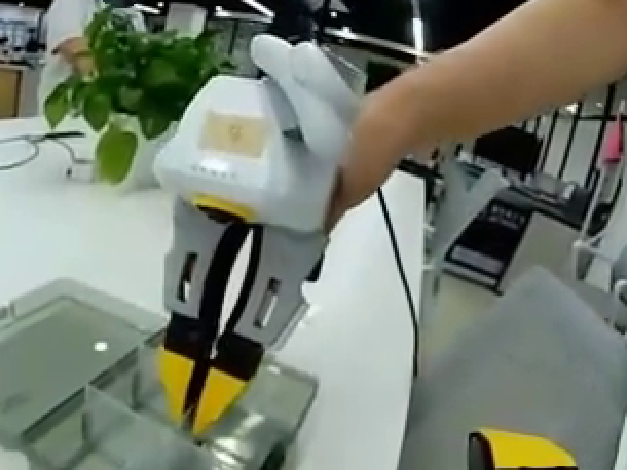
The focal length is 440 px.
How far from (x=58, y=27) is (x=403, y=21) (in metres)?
4.89

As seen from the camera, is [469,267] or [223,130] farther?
[469,267]

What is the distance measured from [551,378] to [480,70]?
205 millimetres

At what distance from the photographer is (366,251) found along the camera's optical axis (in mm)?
722

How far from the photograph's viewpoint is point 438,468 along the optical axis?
0.28m

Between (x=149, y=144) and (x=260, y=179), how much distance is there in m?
0.59

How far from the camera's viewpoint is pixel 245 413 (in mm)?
289

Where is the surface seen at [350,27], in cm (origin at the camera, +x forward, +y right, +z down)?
(526.4, 58.8, -271.2)

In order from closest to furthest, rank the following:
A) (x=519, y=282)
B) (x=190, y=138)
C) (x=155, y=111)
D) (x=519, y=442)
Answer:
(x=519, y=442), (x=190, y=138), (x=519, y=282), (x=155, y=111)

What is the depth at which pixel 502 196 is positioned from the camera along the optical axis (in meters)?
2.88

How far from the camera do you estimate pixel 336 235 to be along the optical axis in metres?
0.76

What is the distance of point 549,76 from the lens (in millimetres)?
236

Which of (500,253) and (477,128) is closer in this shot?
(477,128)

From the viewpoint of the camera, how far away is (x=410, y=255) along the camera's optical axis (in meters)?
0.76

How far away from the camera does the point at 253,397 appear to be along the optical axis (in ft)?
0.96

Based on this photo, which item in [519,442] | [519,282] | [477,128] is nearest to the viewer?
[519,442]

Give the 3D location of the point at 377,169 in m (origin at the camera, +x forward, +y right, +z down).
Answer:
(0.238, 0.036, -0.036)

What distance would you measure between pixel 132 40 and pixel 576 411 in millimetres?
753

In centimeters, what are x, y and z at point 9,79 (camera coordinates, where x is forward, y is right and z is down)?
(355.9, -313.1, -173.8)

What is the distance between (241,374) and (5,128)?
3.592 feet

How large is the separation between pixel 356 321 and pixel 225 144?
36.0cm

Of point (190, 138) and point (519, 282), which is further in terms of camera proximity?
point (519, 282)

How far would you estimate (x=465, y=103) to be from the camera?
0.809 ft
